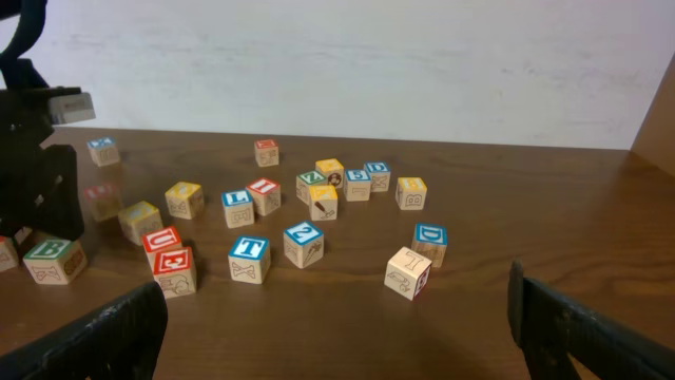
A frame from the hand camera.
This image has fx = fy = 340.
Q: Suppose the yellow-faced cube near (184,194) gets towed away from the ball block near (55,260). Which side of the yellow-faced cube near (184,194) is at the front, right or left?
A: Right.
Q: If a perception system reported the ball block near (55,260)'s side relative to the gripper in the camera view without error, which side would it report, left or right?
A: Left.
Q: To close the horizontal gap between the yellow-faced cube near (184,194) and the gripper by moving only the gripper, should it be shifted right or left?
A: Left.
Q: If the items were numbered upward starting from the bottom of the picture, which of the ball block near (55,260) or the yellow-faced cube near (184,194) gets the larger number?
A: The yellow-faced cube.
